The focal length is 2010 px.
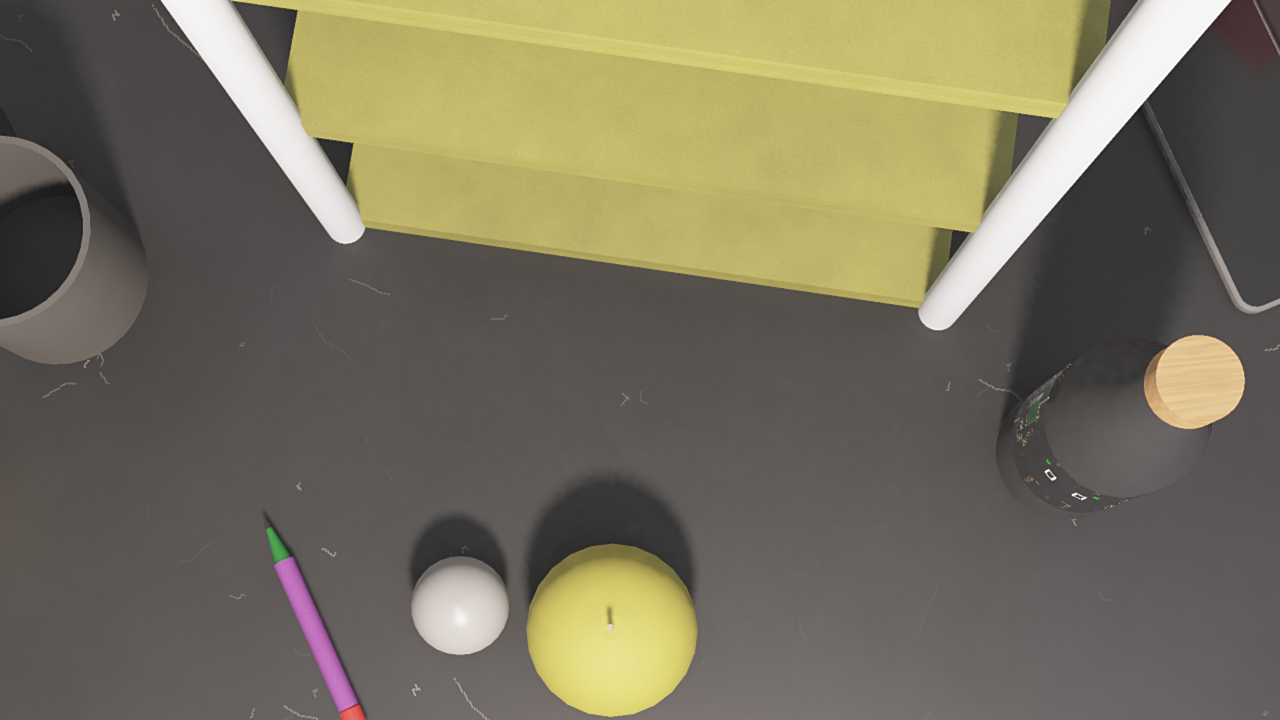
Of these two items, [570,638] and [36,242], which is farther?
[36,242]

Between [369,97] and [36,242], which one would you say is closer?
[369,97]

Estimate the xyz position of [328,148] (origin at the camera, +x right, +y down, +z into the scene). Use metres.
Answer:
(-0.145, -0.098, 0.934)

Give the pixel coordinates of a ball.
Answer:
[460, 605]

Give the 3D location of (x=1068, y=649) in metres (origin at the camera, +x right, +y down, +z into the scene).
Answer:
(0.191, 0.129, 0.897)

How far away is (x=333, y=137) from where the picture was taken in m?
0.768

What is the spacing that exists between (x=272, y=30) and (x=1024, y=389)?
38.7 cm

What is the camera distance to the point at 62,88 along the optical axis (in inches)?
36.98

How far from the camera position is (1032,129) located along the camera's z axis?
93.4 centimetres

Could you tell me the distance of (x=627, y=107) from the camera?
0.757 metres

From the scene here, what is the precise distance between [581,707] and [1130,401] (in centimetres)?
27.4

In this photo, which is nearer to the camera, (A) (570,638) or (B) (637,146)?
(B) (637,146)

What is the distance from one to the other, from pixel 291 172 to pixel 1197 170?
1.358 feet

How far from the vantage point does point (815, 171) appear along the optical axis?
753mm

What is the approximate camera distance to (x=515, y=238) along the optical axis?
2.989 ft

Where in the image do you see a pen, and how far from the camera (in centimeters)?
[314,629], 89.0 centimeters

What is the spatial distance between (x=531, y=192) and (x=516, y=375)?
0.275ft

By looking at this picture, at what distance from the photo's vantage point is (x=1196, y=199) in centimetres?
92.0

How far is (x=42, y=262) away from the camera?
922mm
